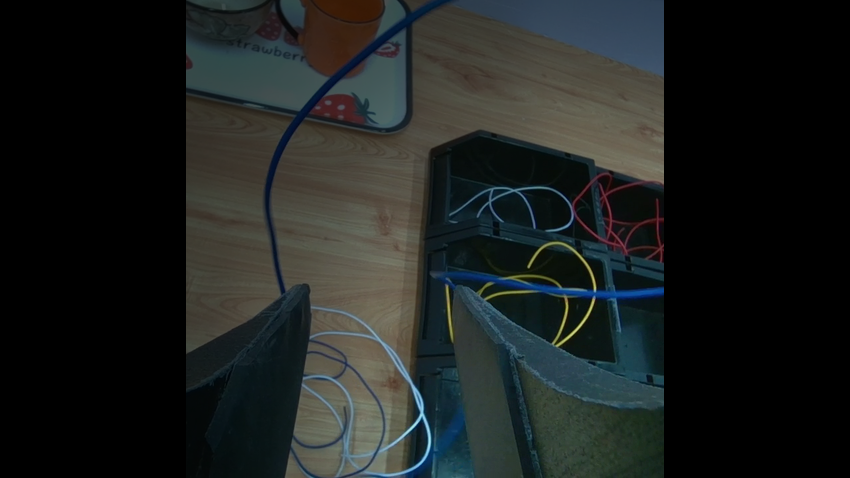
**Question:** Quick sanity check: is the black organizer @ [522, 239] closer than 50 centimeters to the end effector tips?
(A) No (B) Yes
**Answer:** B

